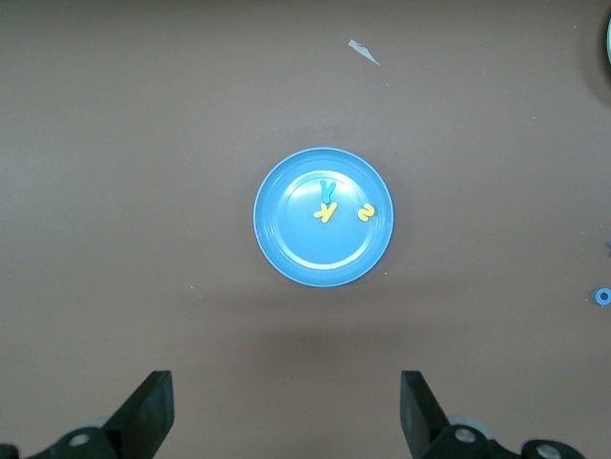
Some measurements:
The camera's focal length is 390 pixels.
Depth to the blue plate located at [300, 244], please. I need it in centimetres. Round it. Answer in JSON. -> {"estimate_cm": 56}
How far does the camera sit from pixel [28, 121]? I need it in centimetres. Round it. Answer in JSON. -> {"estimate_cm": 59}
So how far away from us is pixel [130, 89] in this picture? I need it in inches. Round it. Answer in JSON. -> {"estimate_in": 23}
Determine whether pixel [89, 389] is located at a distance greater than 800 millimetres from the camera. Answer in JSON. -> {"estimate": false}
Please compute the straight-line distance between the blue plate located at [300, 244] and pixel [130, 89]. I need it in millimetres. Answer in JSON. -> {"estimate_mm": 342}
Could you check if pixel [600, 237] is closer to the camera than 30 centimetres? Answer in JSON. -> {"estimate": false}
